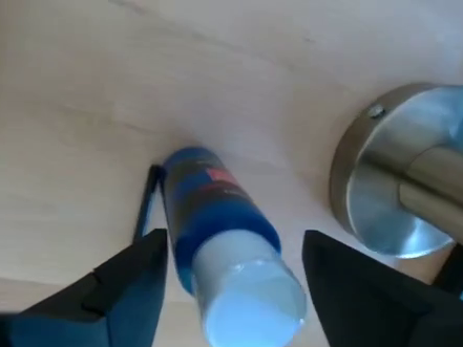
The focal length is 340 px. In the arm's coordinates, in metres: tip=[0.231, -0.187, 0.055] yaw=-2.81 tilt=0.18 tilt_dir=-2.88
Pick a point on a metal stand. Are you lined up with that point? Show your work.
Metal stand: pixel (429, 178)
Going straight down, the gripper lands at: (240, 245)
Gap right in the picture: about 0.103 m
Gap up in the picture: about 0.002 m
Picture right, in the arm's axes = (cos(yaw), sin(yaw)) = (cos(-2.81), sin(-2.81)) = (-0.946, -0.326)
Picture up, in the arm's axes = (-sin(yaw), cos(yaw)) = (0.326, -0.946)
Move = gap right * picture right + gap up * picture up = 0.103 * (-0.946, -0.326) + 0.002 * (0.326, -0.946) = (-0.097, -0.035) m
New position = tip + move = (0.231, -0.187) + (-0.097, -0.035) = (0.134, -0.222) m
Length of the move = sqrt((-0.097)^2 + (-0.035)^2) = 0.103 m
Lined up (within 0.02 m)? 0.103 >= 0.02, so no
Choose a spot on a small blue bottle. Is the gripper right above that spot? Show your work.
Small blue bottle: pixel (225, 246)
Going straight down, the gripper lands at: (240, 245)
Gap right in the picture: about -0.009 m
Gap up in the picture: about 0.011 m
Picture right, in the arm's axes = (cos(yaw), sin(yaw)) = (cos(-2.81), sin(-2.81)) = (-0.946, -0.326)
Picture up, in the arm's axes = (-sin(yaw), cos(yaw)) = (0.326, -0.946)
Move = gap right * picture right + gap up * picture up = -0.009 * (-0.946, -0.326) + 0.011 * (0.326, -0.946) = (0.012, -0.007) m
New position = tip + move = (0.231, -0.187) + (0.012, -0.007) = (0.243, -0.194) m
Length of the move = sqrt(0.012^2 + (-0.007)^2) = 0.014 m
Lined up (within 0.02 m)? 0.014 < 0.02, so yes
